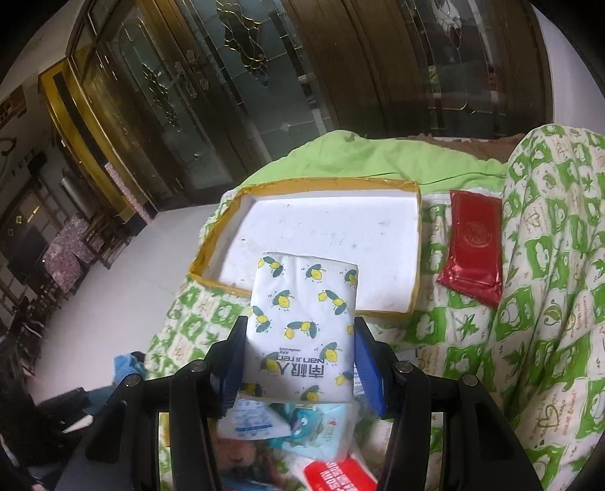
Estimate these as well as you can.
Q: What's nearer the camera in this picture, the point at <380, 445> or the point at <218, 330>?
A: The point at <380, 445>
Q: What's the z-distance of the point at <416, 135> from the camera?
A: ~774 millimeters
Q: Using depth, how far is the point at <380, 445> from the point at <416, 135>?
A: ~1020 millimeters
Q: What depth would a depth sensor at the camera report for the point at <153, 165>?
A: ~1729 millimeters
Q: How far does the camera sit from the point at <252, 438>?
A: ~161 millimeters
